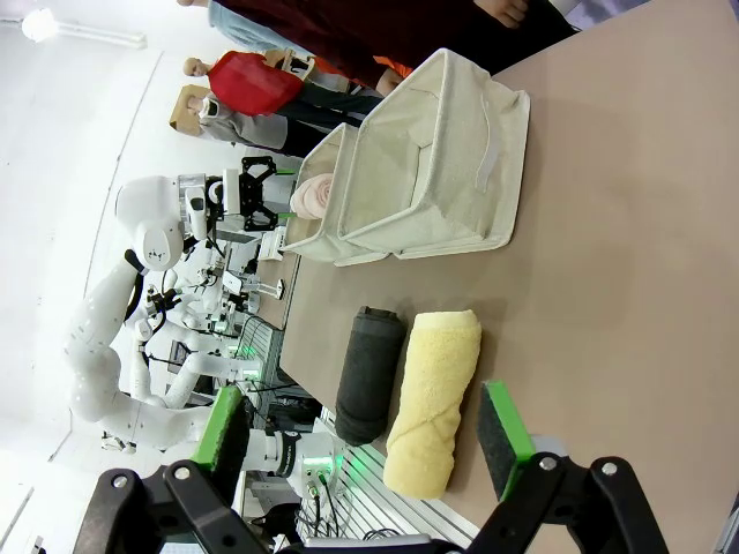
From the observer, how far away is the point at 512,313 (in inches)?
17.91

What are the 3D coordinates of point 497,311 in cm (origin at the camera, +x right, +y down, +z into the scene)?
(14.9, 3.0, 47.8)

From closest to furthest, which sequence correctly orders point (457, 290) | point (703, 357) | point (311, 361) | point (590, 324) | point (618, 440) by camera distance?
1. point (703, 357)
2. point (618, 440)
3. point (590, 324)
4. point (457, 290)
5. point (311, 361)

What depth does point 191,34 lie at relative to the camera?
363.8 cm

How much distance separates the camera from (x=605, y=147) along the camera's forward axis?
37.1cm

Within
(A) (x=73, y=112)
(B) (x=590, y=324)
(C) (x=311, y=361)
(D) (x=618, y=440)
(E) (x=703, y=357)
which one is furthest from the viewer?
(A) (x=73, y=112)

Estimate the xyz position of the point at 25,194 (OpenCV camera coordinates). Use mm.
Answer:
(-3624, -957, 3284)

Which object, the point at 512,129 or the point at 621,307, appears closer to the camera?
the point at 621,307

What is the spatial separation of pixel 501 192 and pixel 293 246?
0.482 m

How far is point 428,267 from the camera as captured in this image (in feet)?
2.111

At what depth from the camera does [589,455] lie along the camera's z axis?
0.316m

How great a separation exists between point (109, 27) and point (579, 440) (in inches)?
208.40

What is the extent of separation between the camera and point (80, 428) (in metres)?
3.604

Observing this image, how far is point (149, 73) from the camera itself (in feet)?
12.627

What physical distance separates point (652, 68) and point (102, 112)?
4902 mm

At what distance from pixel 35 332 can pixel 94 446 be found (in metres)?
1.324

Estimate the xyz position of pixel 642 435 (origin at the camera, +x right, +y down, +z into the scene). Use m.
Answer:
(0.219, 0.121, 0.274)

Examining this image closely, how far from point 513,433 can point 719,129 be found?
34.0 centimetres

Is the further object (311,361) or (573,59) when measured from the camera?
(311,361)

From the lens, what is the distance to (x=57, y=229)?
3.472 m

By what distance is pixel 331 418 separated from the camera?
1.082 m

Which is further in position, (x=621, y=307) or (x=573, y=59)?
(x=573, y=59)

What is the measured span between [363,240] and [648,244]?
39.1cm
